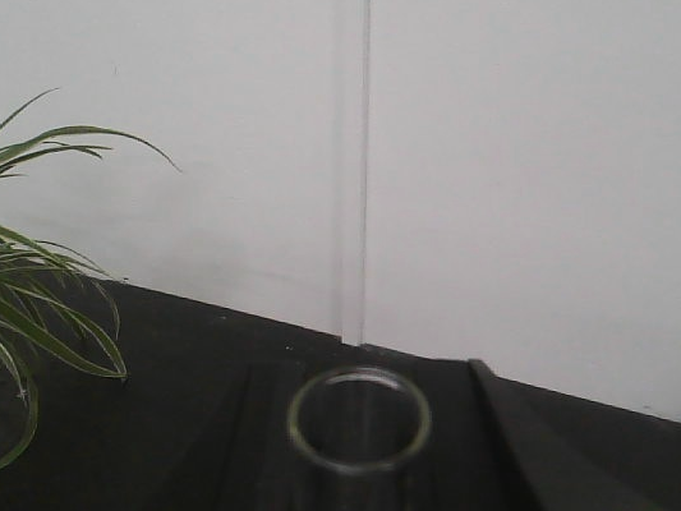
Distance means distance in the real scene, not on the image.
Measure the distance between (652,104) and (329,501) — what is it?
62.6cm

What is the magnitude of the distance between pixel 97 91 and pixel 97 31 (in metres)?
0.08

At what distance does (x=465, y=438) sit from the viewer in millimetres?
91

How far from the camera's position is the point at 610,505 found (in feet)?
0.24

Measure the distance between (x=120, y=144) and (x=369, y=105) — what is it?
0.40 metres

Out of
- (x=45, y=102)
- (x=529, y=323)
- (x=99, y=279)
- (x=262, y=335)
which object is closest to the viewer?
(x=529, y=323)

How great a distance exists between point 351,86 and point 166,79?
27.3 cm

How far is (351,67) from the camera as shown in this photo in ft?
2.37

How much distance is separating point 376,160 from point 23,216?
0.66 m

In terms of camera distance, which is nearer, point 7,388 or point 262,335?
point 7,388

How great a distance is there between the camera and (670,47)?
57.9cm

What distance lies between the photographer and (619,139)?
623 mm

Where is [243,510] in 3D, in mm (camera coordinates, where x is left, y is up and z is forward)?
(12, -31, 78)

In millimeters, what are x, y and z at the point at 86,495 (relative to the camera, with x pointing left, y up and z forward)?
(232, -219, 595)

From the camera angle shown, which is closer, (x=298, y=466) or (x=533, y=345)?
(x=298, y=466)

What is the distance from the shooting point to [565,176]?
65.9cm

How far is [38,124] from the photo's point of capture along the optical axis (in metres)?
0.98

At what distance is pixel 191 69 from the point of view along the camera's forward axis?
82.3 centimetres

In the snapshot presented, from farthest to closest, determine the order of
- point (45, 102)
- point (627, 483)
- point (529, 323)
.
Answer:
point (45, 102) > point (529, 323) > point (627, 483)

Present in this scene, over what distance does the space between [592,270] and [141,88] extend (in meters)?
0.63

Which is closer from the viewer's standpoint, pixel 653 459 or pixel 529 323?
pixel 653 459

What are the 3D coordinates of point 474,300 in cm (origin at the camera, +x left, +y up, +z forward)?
(-16.0, -5.4, 75.4)

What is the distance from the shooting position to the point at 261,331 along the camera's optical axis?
0.87m
